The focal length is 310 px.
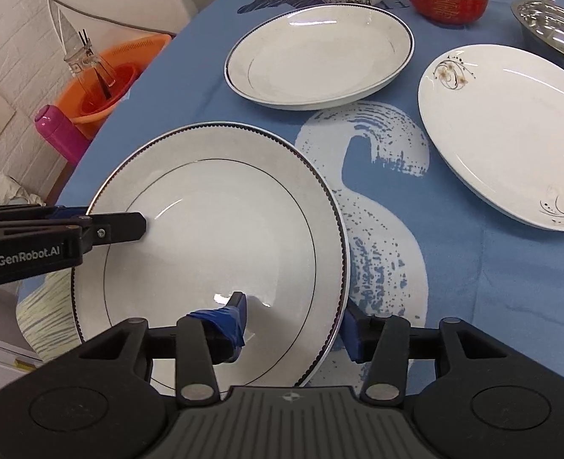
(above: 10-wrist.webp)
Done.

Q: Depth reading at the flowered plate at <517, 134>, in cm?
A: Roughly 18.6 cm.
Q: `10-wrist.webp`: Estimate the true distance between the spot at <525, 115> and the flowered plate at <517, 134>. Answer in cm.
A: Roughly 2.6 cm.
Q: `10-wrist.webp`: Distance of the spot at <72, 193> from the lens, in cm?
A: Roughly 30.5 cm.
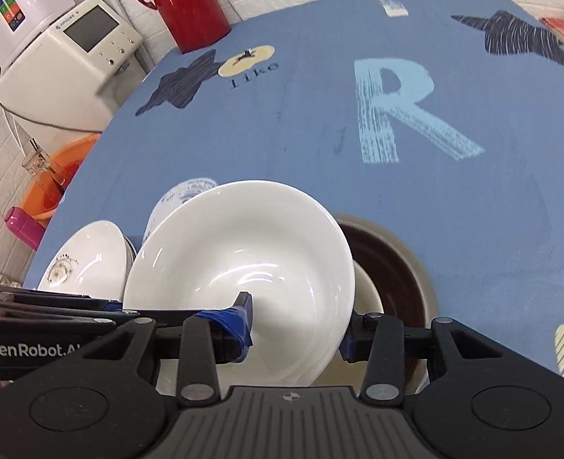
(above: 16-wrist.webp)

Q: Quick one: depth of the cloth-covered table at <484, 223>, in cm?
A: Roughly 20.6 cm.
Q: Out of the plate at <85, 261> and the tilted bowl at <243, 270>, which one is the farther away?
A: The plate.
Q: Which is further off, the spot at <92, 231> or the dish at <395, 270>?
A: The spot at <92, 231>.
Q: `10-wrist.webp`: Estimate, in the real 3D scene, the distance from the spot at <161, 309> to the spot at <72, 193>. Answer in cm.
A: Roughly 24.2 cm.
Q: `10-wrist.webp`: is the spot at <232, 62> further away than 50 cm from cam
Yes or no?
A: No.
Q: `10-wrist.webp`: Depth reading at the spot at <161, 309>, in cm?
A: Roughly 16.1 cm.
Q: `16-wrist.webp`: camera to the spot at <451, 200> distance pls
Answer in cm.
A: Roughly 22.6 cm.
